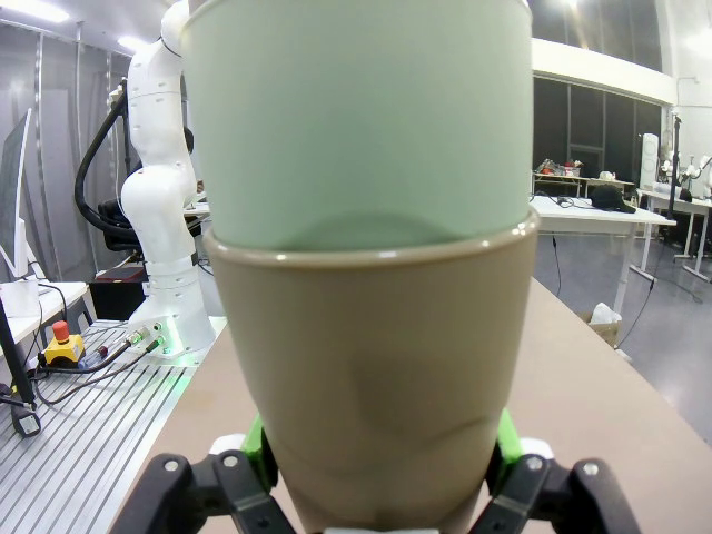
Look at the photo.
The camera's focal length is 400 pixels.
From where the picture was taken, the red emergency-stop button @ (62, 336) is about 71.9 cm away.
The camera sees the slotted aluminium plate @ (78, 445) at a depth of 51.2 cm.
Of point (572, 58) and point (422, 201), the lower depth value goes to point (422, 201).
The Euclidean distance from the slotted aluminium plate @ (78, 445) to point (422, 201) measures 71.7 cm.
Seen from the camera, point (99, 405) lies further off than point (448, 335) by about 55.3 cm.
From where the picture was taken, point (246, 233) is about 6.4 cm away.
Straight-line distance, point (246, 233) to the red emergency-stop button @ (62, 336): 92.4 cm.
